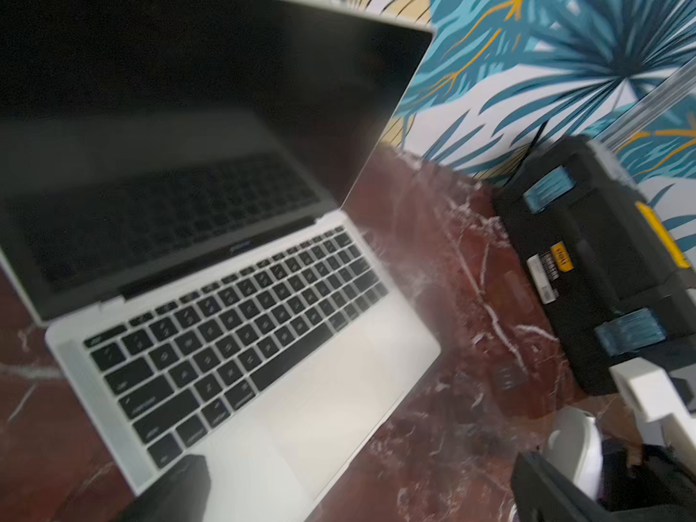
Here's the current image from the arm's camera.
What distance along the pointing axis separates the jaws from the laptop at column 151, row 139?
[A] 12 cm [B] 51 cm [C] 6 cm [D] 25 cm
[A]

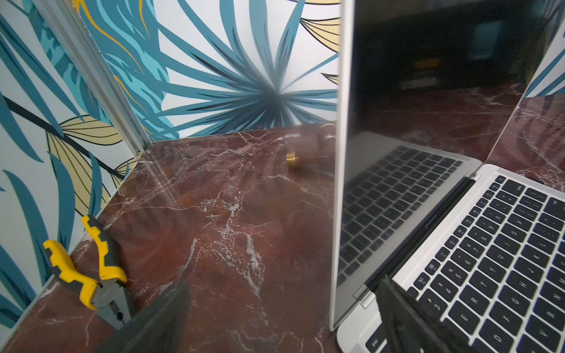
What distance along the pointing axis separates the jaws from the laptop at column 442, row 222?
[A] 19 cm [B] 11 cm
[B]

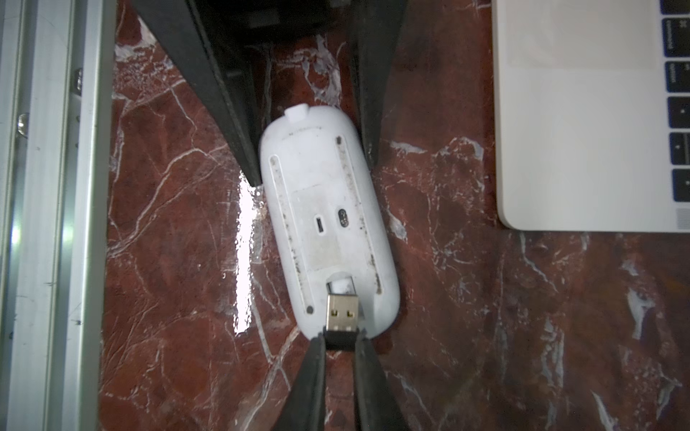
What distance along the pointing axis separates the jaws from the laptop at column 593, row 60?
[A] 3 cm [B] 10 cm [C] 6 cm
[B]

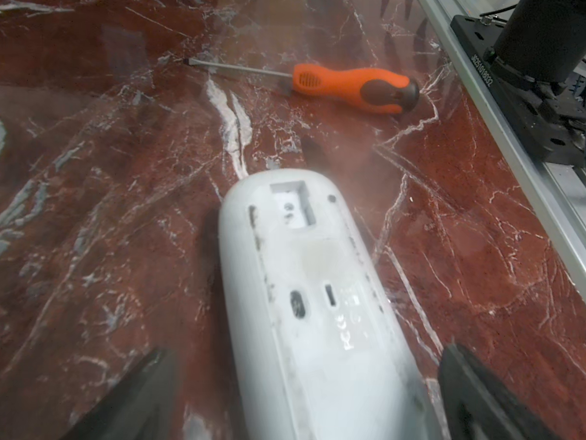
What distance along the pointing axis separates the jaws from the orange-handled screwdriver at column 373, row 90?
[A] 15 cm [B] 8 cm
[A]

